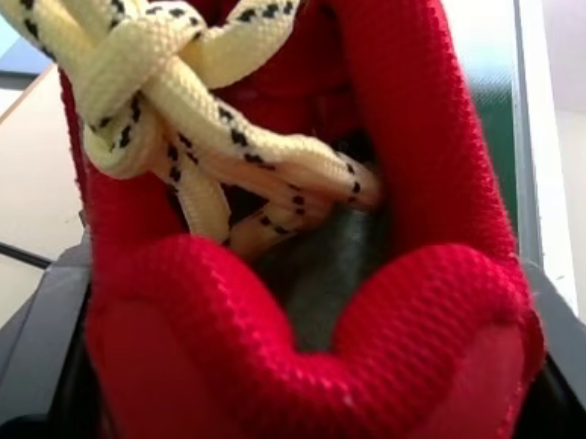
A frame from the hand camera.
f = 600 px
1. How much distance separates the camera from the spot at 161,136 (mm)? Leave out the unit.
59
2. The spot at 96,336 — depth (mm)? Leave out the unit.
57
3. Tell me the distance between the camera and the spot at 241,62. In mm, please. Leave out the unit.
59
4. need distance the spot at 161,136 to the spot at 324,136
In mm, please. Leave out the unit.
20
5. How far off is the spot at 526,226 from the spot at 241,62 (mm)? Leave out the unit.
84
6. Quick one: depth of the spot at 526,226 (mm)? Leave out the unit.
123
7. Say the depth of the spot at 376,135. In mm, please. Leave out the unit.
65
